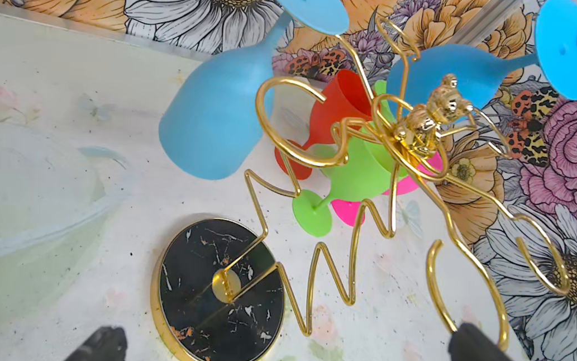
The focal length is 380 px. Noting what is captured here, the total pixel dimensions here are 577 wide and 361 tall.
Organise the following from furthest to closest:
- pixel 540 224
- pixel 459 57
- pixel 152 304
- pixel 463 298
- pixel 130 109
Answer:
pixel 540 224 > pixel 463 298 > pixel 130 109 > pixel 152 304 > pixel 459 57

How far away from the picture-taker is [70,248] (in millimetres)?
381

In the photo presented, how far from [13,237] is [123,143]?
15.2 cm

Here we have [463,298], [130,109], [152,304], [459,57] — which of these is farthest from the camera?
[463,298]

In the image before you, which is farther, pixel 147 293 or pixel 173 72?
pixel 173 72

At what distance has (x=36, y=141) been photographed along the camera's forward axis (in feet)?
1.345

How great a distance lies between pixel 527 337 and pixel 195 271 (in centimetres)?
72.8

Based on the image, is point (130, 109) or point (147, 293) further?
point (130, 109)

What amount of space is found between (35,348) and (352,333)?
0.359 metres

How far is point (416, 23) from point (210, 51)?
447 millimetres

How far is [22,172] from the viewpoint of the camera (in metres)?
0.387

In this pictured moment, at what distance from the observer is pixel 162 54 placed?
0.581 meters

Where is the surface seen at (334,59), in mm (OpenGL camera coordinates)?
(100, 252, -804)

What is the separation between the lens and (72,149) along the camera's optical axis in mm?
428

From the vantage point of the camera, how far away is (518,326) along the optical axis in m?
0.817

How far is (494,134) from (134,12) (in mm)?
770

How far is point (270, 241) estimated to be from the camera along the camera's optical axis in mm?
523

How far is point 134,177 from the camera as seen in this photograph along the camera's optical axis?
0.455 metres

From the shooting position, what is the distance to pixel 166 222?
0.451 m

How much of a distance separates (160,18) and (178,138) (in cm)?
36.3

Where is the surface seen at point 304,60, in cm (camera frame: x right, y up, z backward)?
(3.2, 23.9, -77.2)

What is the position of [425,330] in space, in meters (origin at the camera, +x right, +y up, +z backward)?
(0.210, -0.211, -0.609)

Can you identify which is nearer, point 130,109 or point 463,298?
point 130,109
